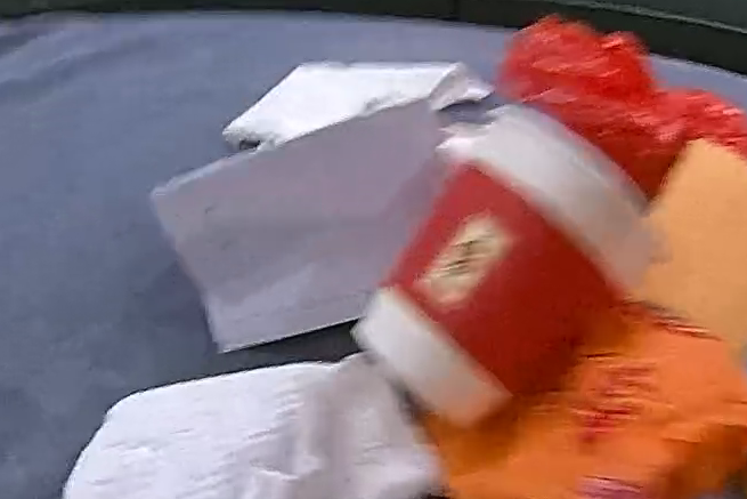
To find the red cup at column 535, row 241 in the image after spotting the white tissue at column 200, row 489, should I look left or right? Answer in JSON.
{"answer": "right"}
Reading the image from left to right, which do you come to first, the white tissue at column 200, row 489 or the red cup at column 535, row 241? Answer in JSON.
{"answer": "the white tissue"}
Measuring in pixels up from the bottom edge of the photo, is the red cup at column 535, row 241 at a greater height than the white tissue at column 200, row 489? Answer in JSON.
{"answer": "yes"}
